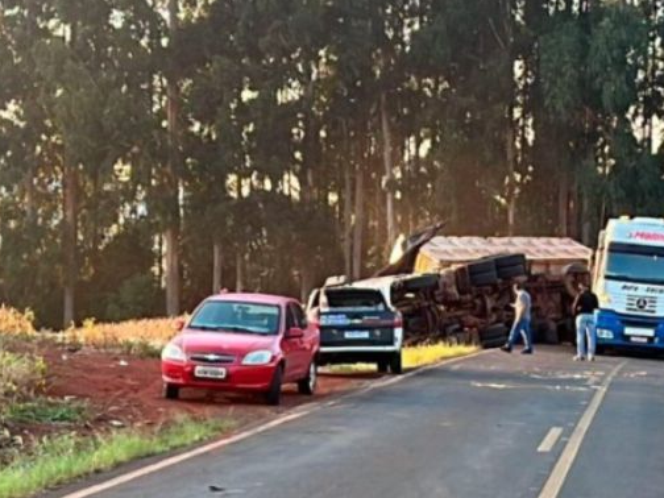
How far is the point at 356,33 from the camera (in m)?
54.7

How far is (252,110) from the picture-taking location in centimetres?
5445

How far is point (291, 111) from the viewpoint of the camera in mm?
55959

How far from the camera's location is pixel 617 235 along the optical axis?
3440 centimetres

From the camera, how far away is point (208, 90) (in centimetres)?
5362

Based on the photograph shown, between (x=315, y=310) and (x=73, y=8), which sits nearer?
(x=315, y=310)

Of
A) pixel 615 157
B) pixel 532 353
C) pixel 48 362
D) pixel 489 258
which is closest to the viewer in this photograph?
pixel 48 362

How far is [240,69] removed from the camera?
54.1 metres

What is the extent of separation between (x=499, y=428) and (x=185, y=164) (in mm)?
39855

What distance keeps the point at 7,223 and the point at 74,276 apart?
4579mm

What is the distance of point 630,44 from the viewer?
159 ft

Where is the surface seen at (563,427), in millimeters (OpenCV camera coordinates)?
(2896, 2238, 15426)

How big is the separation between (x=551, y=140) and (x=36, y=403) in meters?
42.0

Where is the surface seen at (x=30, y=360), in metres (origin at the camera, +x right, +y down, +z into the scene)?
(-4.43, 1.64, 18.57)

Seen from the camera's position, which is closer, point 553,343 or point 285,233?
point 553,343

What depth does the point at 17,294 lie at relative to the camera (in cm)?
5725

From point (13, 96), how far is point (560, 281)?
28549 millimetres

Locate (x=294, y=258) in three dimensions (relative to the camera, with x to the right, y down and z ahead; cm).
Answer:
(-176, 47, 5855)

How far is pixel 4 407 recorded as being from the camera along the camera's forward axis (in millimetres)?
15235

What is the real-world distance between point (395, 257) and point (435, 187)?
433 inches

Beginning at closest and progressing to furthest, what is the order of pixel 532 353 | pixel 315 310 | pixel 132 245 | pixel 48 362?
pixel 48 362 → pixel 315 310 → pixel 532 353 → pixel 132 245

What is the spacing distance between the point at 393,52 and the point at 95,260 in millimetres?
18474

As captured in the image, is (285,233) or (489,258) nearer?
(489,258)
